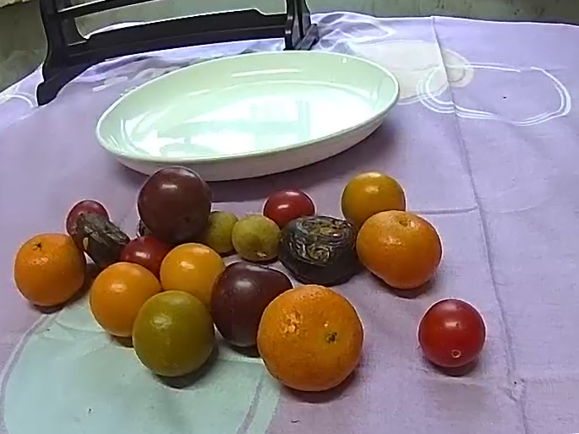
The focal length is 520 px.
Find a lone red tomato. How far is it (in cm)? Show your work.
Position in the image: (451, 334)
Edge pixels: (435, 368), (468, 303)
Size in the image = √((468 - 435)² + (368 - 303)²) = 73 px
Actual size ≈ 3.2 cm
Distance = focal length · actual size / size in the image = 520 · 3.2 / 73 = 22.8 cm
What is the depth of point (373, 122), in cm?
35.9
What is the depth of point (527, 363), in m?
0.228
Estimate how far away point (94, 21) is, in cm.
116.2
